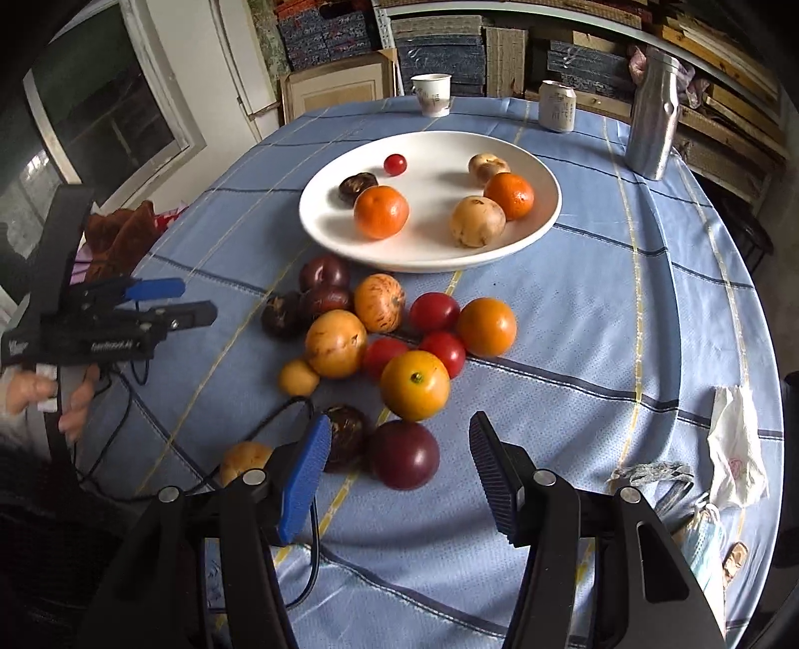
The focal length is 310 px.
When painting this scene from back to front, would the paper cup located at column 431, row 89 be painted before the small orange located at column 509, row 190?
Yes
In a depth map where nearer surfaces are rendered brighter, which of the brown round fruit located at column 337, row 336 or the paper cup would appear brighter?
The brown round fruit
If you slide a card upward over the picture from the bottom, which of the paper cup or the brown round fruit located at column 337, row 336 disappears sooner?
The brown round fruit
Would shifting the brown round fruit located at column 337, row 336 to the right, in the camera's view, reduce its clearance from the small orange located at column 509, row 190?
Yes
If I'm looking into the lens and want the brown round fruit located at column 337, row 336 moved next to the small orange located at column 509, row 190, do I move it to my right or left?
Left
